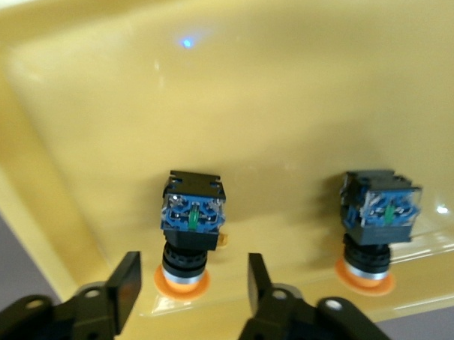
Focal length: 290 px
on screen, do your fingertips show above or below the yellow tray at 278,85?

The fingertips appear below the yellow tray at 278,85 in the photo.

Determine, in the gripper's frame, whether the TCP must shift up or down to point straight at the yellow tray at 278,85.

It's up in the gripper's frame.

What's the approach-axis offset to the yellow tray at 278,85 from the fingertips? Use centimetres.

1.4 centimetres from the fingertips.

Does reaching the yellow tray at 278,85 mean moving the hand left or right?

Confirmed: right.

